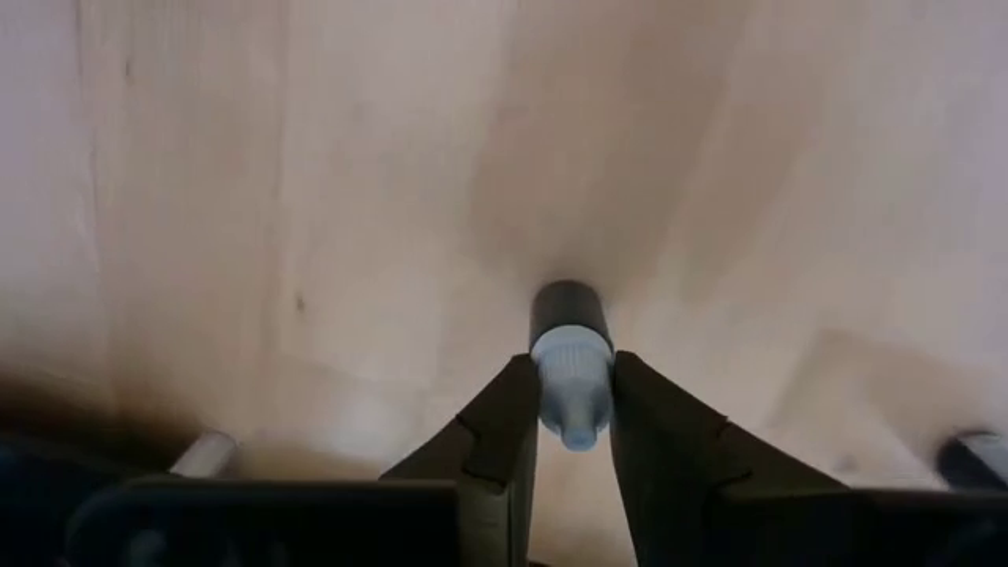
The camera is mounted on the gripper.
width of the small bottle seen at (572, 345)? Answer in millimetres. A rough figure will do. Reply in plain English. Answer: Just about 14 millimeters.
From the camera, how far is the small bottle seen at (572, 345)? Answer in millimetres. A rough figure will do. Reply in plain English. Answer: 100 millimeters, roughly.
